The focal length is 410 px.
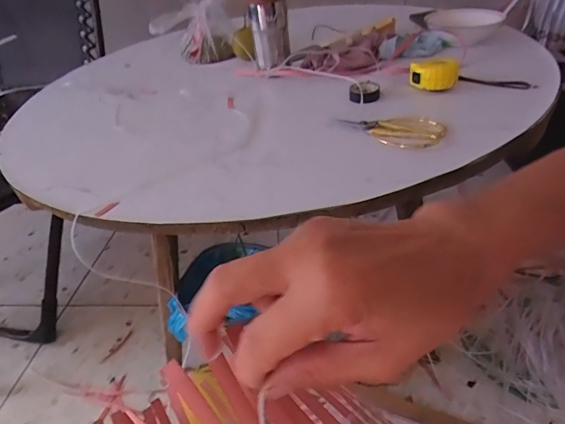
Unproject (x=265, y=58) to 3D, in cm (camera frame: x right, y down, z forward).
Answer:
(-3.4, -31.1, 82.8)

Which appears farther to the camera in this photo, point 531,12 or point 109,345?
point 531,12

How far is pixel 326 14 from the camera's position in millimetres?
1221

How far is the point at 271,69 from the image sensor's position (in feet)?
2.630

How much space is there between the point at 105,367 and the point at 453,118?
39.15 inches

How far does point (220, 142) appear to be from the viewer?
0.633 meters

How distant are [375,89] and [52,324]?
1033 mm

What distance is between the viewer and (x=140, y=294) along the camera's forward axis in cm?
120.6

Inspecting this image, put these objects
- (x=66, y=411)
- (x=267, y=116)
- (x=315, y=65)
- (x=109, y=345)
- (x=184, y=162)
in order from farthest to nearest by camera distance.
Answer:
(x=109, y=345) → (x=66, y=411) → (x=315, y=65) → (x=267, y=116) → (x=184, y=162)

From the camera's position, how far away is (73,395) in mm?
993

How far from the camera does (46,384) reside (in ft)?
3.323

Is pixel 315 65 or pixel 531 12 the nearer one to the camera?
pixel 315 65

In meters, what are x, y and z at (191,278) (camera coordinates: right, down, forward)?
(-0.198, 0.145, 0.891)

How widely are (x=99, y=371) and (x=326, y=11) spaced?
1197mm

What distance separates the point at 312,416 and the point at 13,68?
1.700 m

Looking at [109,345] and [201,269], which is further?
[109,345]

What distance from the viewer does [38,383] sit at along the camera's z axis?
3.327 feet

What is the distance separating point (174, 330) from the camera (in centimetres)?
83.3

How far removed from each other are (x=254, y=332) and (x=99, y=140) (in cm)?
61.1

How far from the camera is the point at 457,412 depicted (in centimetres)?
84.0

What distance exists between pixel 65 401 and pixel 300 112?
881mm

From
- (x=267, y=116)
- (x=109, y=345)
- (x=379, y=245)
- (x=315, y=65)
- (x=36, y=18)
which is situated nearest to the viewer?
(x=379, y=245)

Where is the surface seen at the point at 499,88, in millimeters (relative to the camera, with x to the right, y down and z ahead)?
(345, -197, 652)
